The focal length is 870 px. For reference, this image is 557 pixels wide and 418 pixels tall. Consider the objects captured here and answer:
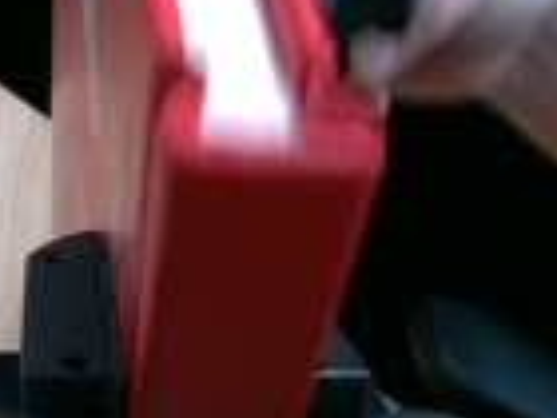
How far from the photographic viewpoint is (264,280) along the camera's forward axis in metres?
0.06

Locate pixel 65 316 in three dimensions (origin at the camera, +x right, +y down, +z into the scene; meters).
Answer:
(-0.023, 0.011, 0.091)

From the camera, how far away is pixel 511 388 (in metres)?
0.53

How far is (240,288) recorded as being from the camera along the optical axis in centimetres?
6.4

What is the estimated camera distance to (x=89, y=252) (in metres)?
0.11

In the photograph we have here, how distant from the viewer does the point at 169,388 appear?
68 millimetres

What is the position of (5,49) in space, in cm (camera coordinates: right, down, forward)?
(-39.3, -23.4, 122.9)

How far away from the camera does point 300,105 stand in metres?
0.07

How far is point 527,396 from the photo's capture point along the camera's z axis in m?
0.54

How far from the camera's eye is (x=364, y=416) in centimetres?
8.2

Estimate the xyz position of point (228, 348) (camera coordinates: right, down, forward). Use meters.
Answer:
(-0.004, 0.011, 0.067)

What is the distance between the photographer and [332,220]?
0.200ft
